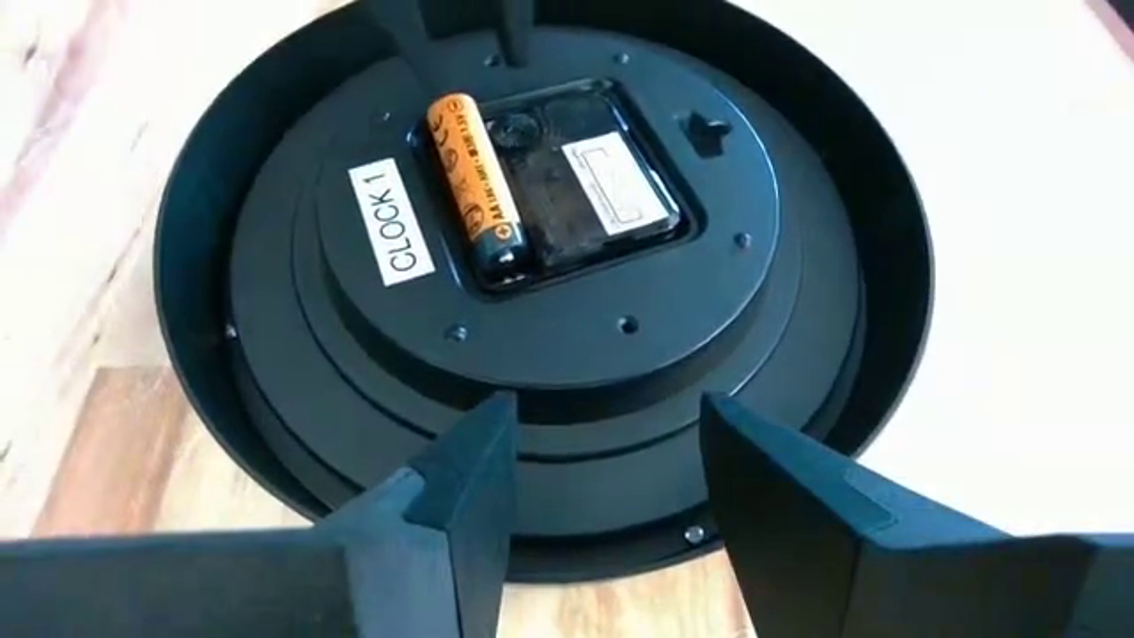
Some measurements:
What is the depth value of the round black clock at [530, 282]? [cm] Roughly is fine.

It's roughly 14 centimeters from the lens.

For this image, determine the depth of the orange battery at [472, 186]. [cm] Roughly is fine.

Maybe 15 centimeters.

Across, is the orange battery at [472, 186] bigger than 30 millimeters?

No.

